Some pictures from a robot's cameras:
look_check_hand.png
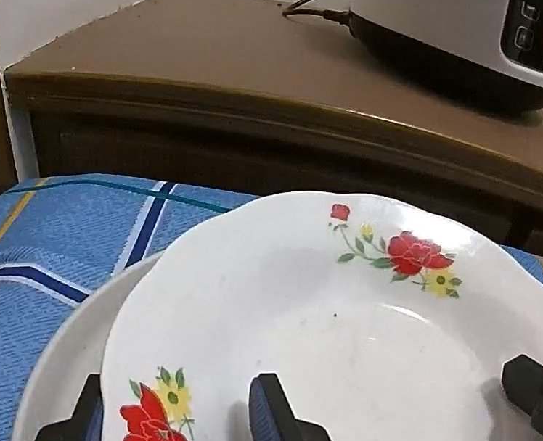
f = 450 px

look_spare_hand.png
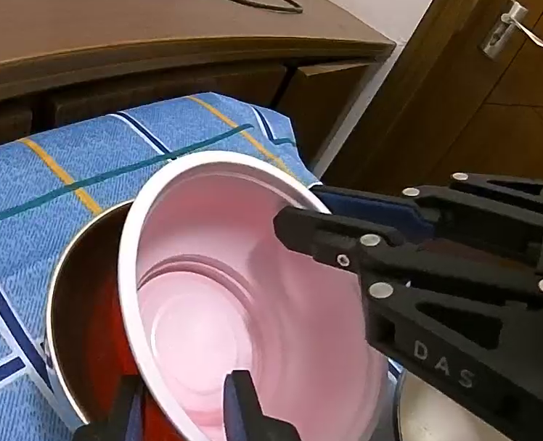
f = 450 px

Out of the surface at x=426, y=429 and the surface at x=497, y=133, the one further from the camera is the surface at x=497, y=133.
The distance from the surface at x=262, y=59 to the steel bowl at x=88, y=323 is 0.42 m.
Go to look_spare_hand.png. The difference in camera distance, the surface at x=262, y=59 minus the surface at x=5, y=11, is 0.21 m.
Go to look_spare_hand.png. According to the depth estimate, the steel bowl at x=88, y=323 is 0.13 m from the camera.
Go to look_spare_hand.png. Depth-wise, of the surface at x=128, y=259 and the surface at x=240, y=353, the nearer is the surface at x=128, y=259.
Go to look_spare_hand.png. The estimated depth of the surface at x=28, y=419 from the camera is 0.14 m.
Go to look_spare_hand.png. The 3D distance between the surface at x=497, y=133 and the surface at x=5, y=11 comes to 0.95 m.
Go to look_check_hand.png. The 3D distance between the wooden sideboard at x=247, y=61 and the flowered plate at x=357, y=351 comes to 0.23 m.
